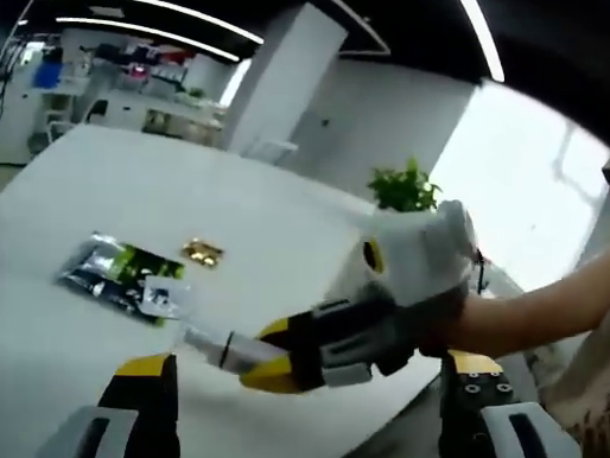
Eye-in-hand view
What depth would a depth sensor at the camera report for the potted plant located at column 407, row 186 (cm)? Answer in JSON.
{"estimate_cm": 107.4}
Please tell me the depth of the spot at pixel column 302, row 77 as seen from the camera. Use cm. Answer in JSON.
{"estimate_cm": 261.4}
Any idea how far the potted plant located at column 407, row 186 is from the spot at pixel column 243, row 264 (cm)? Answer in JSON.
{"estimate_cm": 91.0}
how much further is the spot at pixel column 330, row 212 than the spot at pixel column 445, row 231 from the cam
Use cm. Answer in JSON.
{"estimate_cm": 88.0}
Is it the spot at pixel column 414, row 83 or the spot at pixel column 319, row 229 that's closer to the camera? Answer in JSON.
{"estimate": "spot at pixel column 319, row 229"}
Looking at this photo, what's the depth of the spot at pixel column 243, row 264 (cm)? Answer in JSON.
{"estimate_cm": 41.3}
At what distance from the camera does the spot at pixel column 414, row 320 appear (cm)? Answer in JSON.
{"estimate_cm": 14.5}
